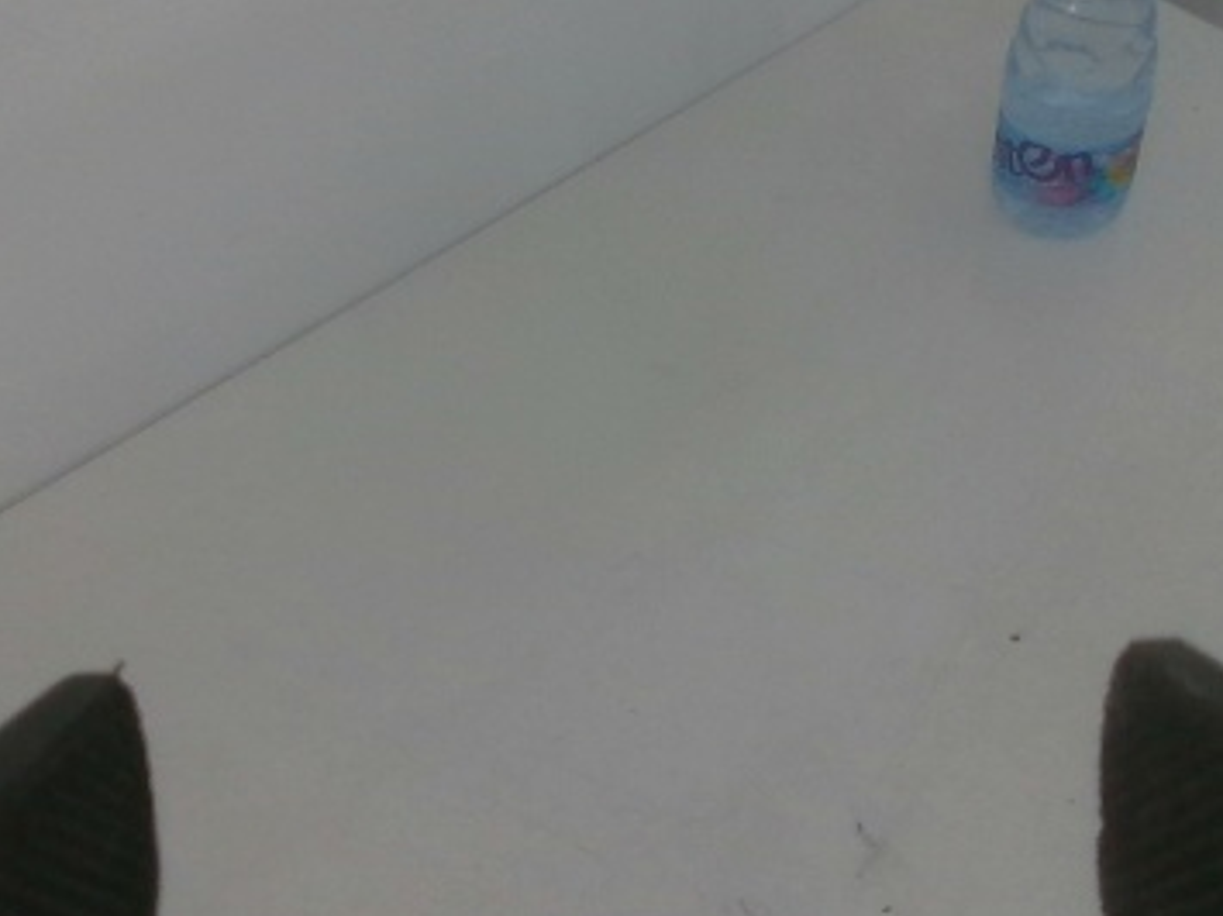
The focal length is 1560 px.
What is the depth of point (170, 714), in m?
0.632
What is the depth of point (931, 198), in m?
0.777
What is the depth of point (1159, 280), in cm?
71.8
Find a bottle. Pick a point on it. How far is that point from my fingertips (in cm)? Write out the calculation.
Where the fingertips would meet: at (630, 775), depth ≈ 11.9 cm
Bottle: at (1086, 43), depth ≈ 66.1 cm
Ahead = object depth - fingertip depth = 66.1 - 11.9 = 54.2 cm
Right of the fingertips ≈ 21.1 cm
Down from the fingertips ≈ -16.9 cm
Distance = √(ahead² + right² + down²) = √(54.2² + 21.1² + (-16.9)²) = 60.6 cm
